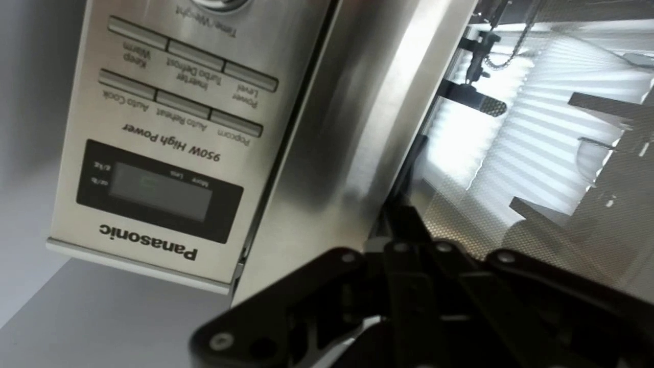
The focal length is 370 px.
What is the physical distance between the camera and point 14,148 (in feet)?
0.647

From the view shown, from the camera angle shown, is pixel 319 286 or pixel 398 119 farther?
pixel 398 119

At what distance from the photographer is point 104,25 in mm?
141

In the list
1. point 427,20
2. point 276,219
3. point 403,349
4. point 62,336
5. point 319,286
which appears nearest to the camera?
point 403,349

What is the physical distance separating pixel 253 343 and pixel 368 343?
0.026 m

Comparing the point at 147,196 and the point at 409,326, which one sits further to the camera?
the point at 147,196

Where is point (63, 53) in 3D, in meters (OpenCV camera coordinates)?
(-0.148, -0.073, 0.209)

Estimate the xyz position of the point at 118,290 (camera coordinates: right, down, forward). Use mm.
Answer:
(-178, 89, 317)

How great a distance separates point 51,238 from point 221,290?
0.257 feet

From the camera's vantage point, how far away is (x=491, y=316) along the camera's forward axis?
8.6cm

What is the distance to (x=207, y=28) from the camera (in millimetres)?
144

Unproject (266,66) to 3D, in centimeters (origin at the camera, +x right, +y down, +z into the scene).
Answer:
(-2.5, -4.8, 15.0)

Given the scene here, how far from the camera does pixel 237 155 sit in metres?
0.160

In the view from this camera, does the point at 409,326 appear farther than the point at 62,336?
No

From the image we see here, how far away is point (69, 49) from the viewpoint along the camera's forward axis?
0.698 feet

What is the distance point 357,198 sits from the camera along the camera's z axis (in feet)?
0.517

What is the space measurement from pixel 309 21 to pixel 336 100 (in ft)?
0.113

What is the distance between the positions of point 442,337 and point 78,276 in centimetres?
33.1

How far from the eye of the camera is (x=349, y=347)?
86 mm

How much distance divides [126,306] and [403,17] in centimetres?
30.6

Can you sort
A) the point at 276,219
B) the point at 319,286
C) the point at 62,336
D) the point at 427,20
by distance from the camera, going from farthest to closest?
the point at 62,336 > the point at 276,219 > the point at 427,20 > the point at 319,286

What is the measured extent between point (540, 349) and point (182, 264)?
150mm

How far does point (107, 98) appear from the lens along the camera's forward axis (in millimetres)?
150
